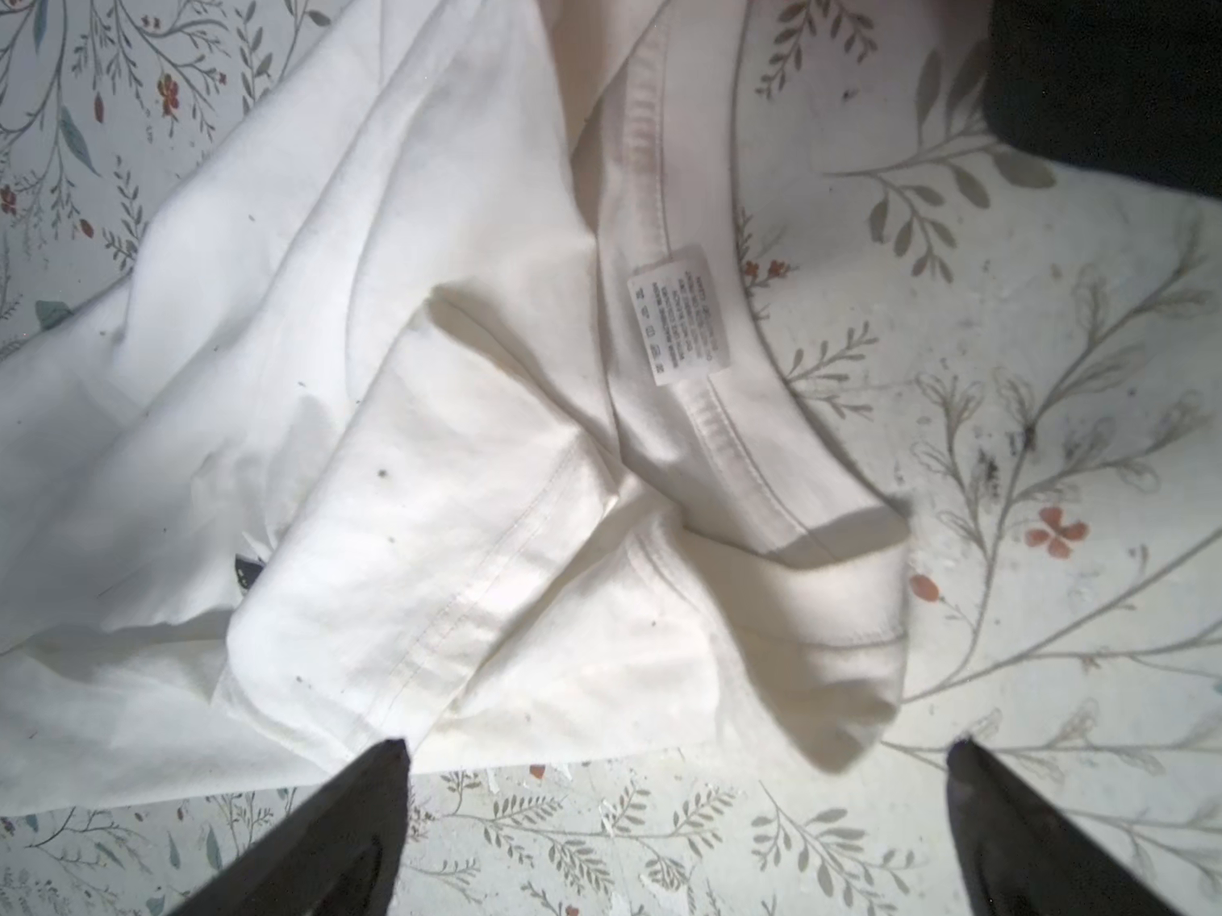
Which way, right or left, should the off-white t-shirt at pixel (392, 352) be shifted to be centred horizontally in the image? right
Is the care label skinnier than 6 centimetres? yes
Taking the off-white t-shirt at pixel (392, 352) as the fixed target, in which direction, right or left, must the care label travel within the frame? left
